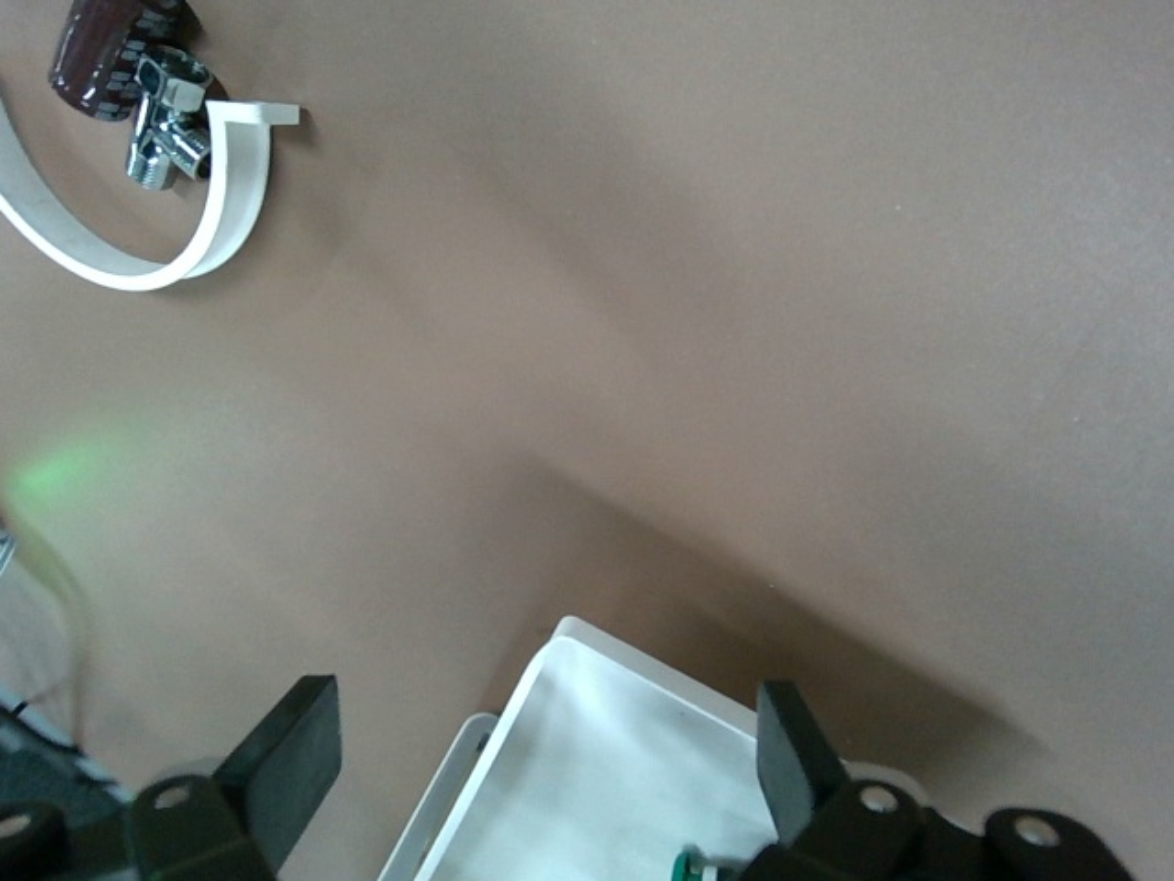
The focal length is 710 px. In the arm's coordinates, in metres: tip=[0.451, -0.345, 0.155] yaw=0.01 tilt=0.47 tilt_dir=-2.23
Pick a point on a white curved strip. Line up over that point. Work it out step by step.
White curved strip: at (239, 123)
Going straight down, the gripper lands at: (680, 434)
Offset right in the picture ≈ -0.178 m
Offset up in the picture ≈ 0.126 m
Picture right, in the arm's axes = (cos(yaw), sin(yaw)) = (cos(0.01), sin(0.01)) = (1.000, 0.010)
Picture up, in the arm's axes = (-sin(yaw), cos(yaw)) = (-0.010, 1.000)
Move = offset right · picture right + offset up · picture up = -0.178 · (1.000, 0.010) + 0.126 · (-0.010, 1.000) = (-0.179, 0.124) m
Target = tip + move = (0.451, -0.345) + (-0.179, 0.124) = (0.272, -0.221) m
Distance to move = √((-0.179)² + 0.124²) = 0.218 m
Lined up before moving (within 0.02 m)? 0.218 ≥ 0.02, so no
